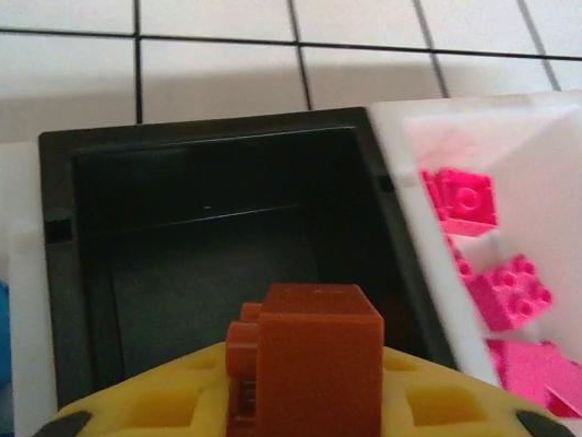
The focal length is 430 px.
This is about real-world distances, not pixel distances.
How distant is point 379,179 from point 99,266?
111 millimetres

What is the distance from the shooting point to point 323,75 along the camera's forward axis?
0.274 m

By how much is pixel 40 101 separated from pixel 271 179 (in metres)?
0.137

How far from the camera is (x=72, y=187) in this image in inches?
5.18

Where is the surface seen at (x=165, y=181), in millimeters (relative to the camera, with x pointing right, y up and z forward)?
(-49, 14, 167)

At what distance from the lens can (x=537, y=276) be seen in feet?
0.780

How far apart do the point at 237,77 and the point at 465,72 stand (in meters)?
0.165

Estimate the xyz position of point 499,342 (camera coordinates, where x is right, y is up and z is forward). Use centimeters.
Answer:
(8.5, -5.1, 17.7)

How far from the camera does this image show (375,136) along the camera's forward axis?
168mm

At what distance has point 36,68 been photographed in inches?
9.08

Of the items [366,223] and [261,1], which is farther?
[261,1]

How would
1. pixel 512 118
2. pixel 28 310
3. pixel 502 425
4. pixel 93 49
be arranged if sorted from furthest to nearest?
pixel 93 49 > pixel 512 118 > pixel 28 310 > pixel 502 425

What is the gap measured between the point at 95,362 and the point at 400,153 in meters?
0.127

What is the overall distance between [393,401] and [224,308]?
14.6cm

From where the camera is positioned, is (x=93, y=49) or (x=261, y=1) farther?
(x=261, y=1)

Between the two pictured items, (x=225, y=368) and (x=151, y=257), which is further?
(x=151, y=257)

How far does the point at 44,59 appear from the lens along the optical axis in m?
0.233

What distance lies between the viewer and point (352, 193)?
17.6cm

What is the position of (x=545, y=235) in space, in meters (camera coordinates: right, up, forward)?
(0.138, -0.009, 0.233)

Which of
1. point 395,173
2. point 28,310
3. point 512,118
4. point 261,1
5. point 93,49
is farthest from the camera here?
point 261,1

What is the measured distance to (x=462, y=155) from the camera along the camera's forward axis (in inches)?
8.88

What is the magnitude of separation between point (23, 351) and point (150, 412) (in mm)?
68

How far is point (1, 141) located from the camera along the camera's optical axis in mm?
213
